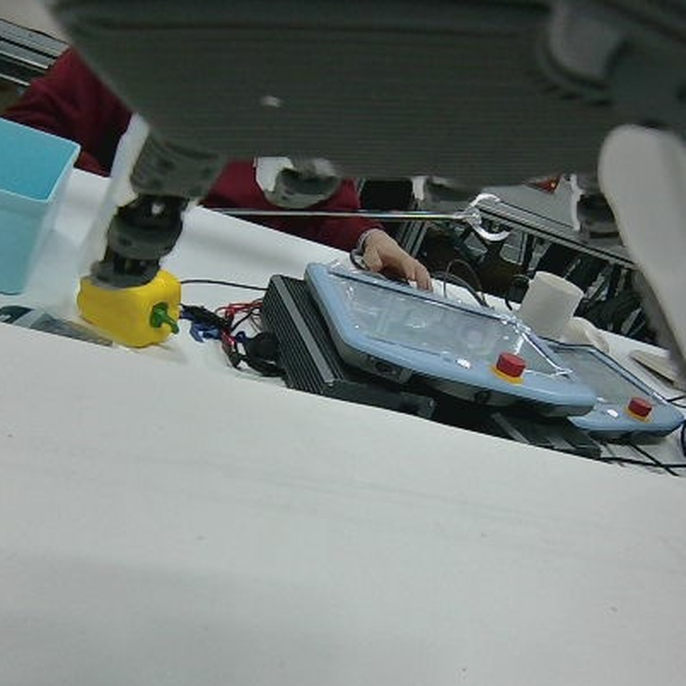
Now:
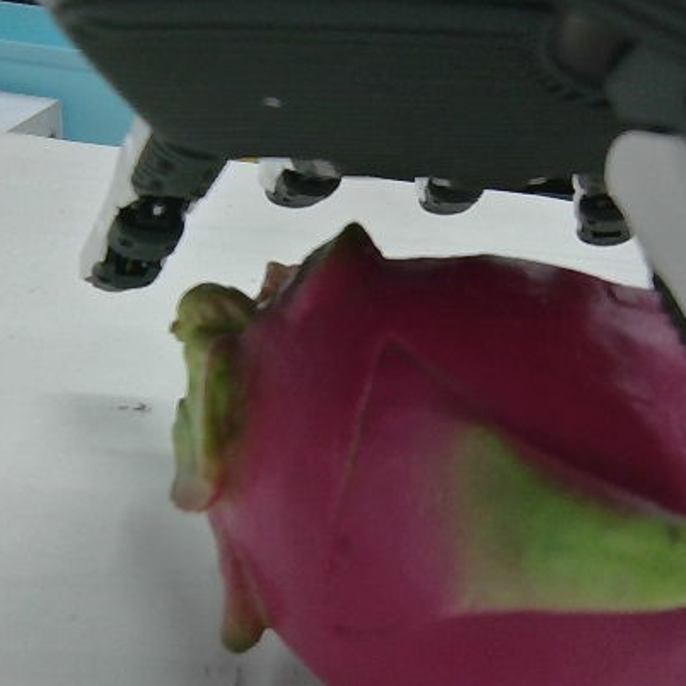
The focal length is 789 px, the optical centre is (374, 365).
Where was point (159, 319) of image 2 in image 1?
[126, 595]
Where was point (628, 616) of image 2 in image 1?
out of view
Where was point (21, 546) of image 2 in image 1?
out of view
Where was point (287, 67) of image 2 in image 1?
on the gripper
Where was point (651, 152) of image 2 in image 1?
on the gripper
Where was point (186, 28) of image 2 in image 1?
on the gripper
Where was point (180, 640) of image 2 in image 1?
out of view
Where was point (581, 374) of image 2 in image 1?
out of view
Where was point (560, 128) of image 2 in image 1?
on the gripper
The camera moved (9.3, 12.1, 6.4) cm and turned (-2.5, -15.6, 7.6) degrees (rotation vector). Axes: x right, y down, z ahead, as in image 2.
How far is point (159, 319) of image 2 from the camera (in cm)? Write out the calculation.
In image 1: (126, 595)
Lens distortion: small
Without the rotation = (126, 595) rotated by (2.5, 15.6, -7.6) degrees = (378, 565)
Shift in y = 565 - 319 = 246 px
Pixels from centre = 565 - 365 = 200 px
Depth = (focal length * move down - pixels from centre * move ahead) / shift = (789 * 12.1 - 200 * 6.4) / 246 = (9546.9 - 1280) / 246 = 8266.9 / 246 = 33.6 cm
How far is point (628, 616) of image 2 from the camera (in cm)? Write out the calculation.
In image 1: out of view, so can't triangulate
Depth by eye ≈ 11.1 cm
